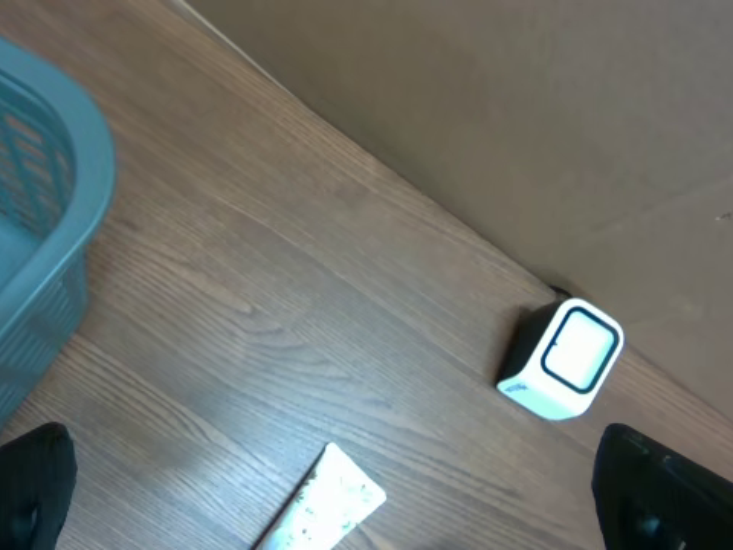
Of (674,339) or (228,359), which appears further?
(674,339)

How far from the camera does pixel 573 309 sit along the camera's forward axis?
1.872 feet

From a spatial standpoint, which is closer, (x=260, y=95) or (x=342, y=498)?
(x=342, y=498)

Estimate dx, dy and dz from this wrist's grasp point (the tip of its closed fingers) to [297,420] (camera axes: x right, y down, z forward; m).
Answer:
(-0.065, 0.119, 0.420)

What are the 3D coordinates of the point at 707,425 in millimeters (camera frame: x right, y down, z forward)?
(465, 206, 710)

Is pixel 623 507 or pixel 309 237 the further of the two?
pixel 309 237

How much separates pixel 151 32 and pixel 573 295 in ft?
2.07

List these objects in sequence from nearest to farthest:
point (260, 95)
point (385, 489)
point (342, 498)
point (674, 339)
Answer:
1. point (342, 498)
2. point (385, 489)
3. point (260, 95)
4. point (674, 339)

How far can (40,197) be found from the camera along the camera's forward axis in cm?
36.1

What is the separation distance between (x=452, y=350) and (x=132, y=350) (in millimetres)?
360

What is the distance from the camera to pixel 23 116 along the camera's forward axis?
25.9cm

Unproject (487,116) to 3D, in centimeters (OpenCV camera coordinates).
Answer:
(12.5, -16.5, 52.8)

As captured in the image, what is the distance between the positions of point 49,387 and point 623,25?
0.58 m

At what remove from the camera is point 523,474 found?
23.23 inches

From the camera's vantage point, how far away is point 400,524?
0.52 meters

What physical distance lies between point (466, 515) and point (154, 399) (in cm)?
35.6

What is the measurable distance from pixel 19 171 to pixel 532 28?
1.393 ft

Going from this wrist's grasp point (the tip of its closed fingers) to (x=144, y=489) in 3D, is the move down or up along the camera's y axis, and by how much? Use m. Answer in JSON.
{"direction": "down", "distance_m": 0.167}

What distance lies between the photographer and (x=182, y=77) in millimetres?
582

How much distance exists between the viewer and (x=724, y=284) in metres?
0.55

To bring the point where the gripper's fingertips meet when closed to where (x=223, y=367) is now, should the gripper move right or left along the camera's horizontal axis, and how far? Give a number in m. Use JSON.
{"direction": "left", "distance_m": 0.140}

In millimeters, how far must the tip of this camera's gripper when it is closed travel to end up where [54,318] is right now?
325

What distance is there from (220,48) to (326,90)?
0.15 metres

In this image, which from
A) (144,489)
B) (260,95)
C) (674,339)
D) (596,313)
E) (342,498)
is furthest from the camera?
(674,339)

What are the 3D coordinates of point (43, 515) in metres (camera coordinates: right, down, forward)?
(-0.057, 0.042, 0.082)

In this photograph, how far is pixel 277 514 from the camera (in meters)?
0.48

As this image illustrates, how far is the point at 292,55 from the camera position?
592 mm
